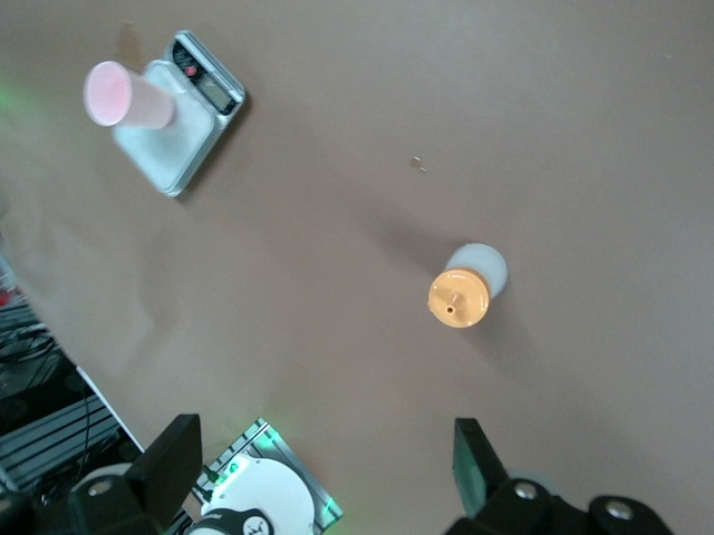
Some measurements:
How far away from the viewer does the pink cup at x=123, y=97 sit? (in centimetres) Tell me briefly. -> It's roughly 53.2 cm from the lens.
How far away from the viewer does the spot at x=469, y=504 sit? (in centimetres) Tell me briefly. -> It's roughly 12.9 cm from the lens.
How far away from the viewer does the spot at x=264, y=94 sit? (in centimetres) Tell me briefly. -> It's roughly 59.6 cm from the lens.
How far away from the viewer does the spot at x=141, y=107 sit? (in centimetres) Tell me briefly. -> It's roughly 54.9 cm from the lens.
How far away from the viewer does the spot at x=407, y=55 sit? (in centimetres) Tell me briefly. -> It's roughly 52.1 cm from the lens.
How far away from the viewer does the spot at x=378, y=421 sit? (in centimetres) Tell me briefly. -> It's roughly 60.9 cm from the lens.
